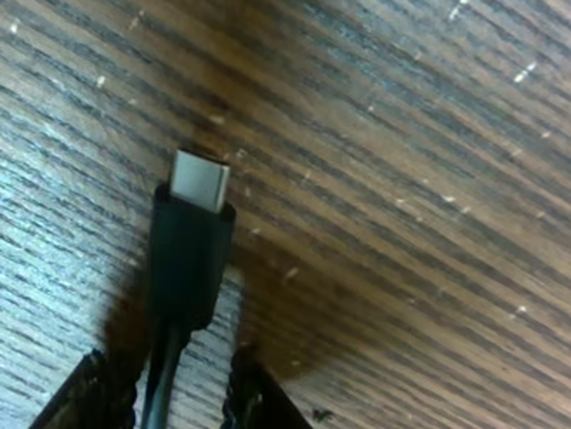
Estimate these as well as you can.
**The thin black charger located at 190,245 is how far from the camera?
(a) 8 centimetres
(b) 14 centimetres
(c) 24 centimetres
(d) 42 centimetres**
(a)

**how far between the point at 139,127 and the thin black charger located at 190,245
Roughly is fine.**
2 centimetres

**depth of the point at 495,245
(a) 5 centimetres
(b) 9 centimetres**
(b)

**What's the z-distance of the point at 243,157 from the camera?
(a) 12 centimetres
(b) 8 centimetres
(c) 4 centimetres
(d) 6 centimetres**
(b)

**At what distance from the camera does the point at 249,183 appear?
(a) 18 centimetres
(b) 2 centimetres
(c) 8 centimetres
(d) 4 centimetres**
(c)

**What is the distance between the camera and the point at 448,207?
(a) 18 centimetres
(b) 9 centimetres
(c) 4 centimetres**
(b)

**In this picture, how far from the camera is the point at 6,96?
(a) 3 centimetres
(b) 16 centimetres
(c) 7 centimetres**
(c)

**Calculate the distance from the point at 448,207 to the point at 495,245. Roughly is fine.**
1 centimetre

